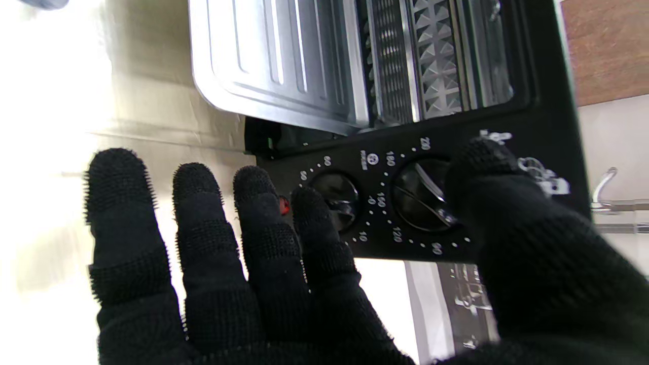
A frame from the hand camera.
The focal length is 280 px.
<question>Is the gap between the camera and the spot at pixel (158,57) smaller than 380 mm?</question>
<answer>Yes.</answer>
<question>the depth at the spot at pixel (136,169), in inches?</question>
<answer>3.0 in from the camera.</answer>
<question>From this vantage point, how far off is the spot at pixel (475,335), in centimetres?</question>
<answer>Looks like 55.1 cm.</answer>
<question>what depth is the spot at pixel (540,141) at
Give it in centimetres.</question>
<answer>About 11.3 cm from the camera.</answer>
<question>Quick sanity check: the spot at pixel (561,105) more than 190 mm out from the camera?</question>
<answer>No.</answer>
